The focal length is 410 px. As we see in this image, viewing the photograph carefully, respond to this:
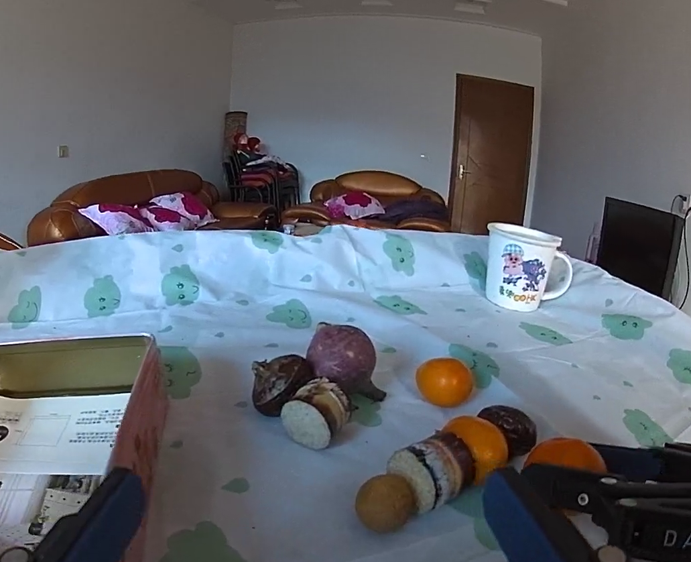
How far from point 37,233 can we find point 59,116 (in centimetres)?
91.5

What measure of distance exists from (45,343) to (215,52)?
16.085ft

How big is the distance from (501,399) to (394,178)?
4.058 m

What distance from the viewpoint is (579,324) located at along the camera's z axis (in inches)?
17.72

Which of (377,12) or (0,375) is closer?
(0,375)

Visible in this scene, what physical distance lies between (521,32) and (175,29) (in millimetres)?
3649

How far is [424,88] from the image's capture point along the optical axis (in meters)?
4.173

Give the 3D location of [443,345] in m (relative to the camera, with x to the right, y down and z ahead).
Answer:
(0.084, 0.053, 0.343)

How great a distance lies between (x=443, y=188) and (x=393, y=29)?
1960 mm

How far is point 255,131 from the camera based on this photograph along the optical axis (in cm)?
463.4

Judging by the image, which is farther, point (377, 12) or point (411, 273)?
point (377, 12)

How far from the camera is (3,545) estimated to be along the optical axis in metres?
0.109

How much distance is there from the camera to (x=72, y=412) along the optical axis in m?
0.219

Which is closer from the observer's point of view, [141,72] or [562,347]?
[562,347]

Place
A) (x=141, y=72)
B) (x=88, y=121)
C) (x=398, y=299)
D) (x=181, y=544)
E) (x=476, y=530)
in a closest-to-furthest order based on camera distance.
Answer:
(x=181, y=544) → (x=476, y=530) → (x=398, y=299) → (x=88, y=121) → (x=141, y=72)

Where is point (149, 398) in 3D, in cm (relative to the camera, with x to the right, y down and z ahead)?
(-10.4, 5.9, 19.3)

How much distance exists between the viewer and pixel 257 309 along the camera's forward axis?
427mm

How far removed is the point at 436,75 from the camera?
410.8 cm

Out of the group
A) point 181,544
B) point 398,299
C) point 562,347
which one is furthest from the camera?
point 398,299

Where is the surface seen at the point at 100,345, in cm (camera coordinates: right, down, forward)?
(-16.0, 3.7, 23.3)

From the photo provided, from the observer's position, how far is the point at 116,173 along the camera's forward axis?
9.657 feet

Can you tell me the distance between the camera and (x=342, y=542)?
15.4cm

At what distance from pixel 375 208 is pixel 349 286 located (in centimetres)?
330.2
